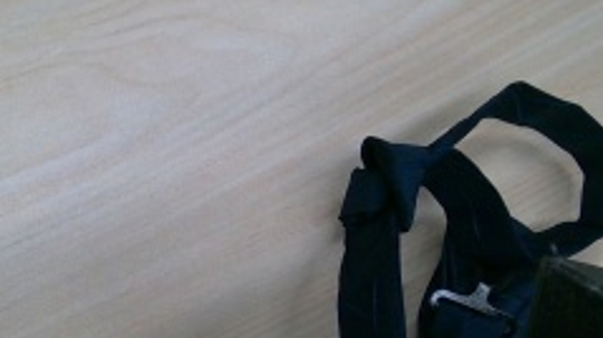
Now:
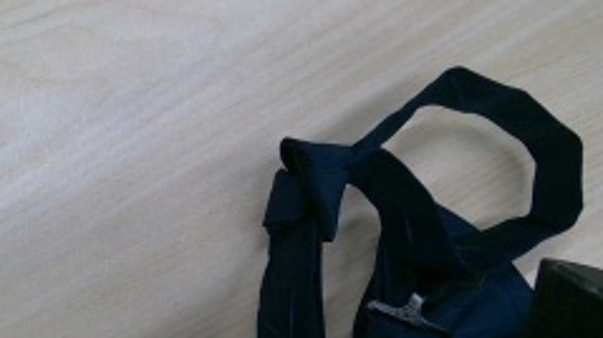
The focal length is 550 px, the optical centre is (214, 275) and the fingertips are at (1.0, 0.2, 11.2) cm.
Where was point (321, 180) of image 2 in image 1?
[401, 175]
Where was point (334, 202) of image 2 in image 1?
[411, 196]
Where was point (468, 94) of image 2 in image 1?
[525, 108]
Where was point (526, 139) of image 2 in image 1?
[576, 152]
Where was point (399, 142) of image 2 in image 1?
[464, 148]
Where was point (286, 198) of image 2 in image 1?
[364, 192]
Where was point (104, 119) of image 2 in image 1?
[192, 119]
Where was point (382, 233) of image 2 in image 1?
[448, 230]
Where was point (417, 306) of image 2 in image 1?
[484, 294]
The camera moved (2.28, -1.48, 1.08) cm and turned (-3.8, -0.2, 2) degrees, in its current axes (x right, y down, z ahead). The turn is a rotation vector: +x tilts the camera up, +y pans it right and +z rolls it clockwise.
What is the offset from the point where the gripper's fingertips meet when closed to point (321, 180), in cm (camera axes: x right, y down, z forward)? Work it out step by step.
Match in image 1: (401, 175)
Lens distortion: small
Corrected for the turn = (401, 175) rotated by (3.8, 0.2, -2) degrees = (402, 130)
Disparity in x = 402 - 321 = 81 px
Pixels from centre = 402 - 214 = 188 px
Depth = (focal length * move right - pixels from centre * move ahead) / disparity = (550 * 2.28 - 188 * 1.08) / 81 = (1254 - 203.04) / 81 = 1050.96 / 81 = 13.0 cm
Right of the camera = (x - centre x) * depth / focal length = (321 - 214) * 13.0 / 550 = 2.5 cm
Down from the camera = (y - centre y) * depth / focal length = (180 - 275) * 13.0 / 550 = -2.2 cm
From the fingertips = (right, down, depth) - fingertips = (2.5, -2.2, 13.0) - (1.0, 0.2, 11.2) = (1.5, -2.4, 1.8) cm
Between the fingers? no
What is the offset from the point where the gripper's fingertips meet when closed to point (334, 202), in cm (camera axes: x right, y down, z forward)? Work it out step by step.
Match in image 1: (411, 196)
Lens distortion: small
Corrected for the turn = (411, 196) rotated by (3.8, 0.2, -2) degrees = (412, 151)
Disparity in x = 412 - 334 = 78 px
Pixels from centre = 412 - 214 = 198 px
Depth = (focal length * move right - pixels from centre * move ahead) / disparity = (550 * 2.28 - 198 * 1.08) / 78 = (1254 - 213.84) / 78 = 1040.16 / 78 = 13.3 cm
Right of the camera = (x - centre x) * depth / focal length = (334 - 214) * 13.3 / 550 = 2.9 cm
Down from the camera = (y - centre y) * depth / focal length = (202 - 275) * 13.3 / 550 = -1.8 cm
From the fingertips = (right, down, depth) - fingertips = (2.9, -1.8, 13.3) - (1.0, 0.2, 11.2) = (1.9, -2.0, 2.1) cm
Between the fingers? no
